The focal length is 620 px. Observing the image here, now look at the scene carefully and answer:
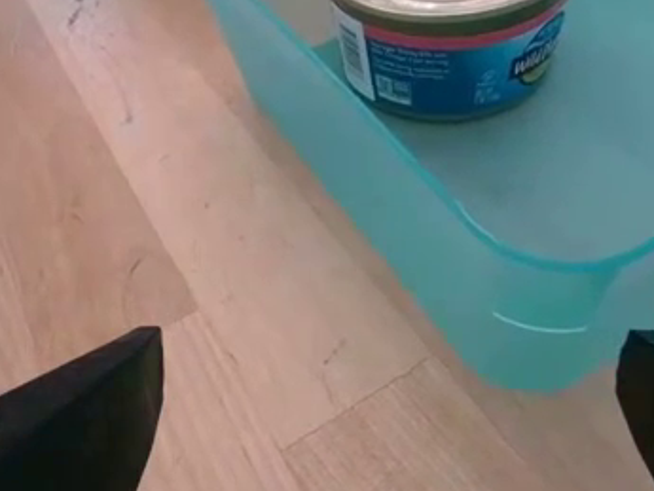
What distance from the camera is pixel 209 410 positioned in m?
0.16

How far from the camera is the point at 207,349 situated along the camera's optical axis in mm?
174

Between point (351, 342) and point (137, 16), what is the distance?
0.693ft

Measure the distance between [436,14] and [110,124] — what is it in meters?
0.14

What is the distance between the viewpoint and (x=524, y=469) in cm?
14.2

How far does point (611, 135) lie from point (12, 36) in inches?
10.87

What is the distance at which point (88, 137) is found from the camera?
243 millimetres

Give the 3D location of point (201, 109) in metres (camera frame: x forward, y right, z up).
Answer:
(0.244, -0.049, 0.054)

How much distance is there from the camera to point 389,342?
0.17 meters

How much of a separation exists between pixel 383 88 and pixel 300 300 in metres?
0.08

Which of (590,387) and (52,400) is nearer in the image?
(52,400)

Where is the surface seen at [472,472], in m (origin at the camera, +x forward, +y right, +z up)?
(0.143, 0.034, -0.053)

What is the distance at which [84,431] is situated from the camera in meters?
0.08

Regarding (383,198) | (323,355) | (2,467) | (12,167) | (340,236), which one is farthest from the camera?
(12,167)

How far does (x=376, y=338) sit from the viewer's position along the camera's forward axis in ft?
0.56

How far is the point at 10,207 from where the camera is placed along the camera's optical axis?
22.4cm

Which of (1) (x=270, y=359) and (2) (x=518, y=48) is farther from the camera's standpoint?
(2) (x=518, y=48)

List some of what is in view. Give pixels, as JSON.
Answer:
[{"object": "teal tray", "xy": [554, 262]}]
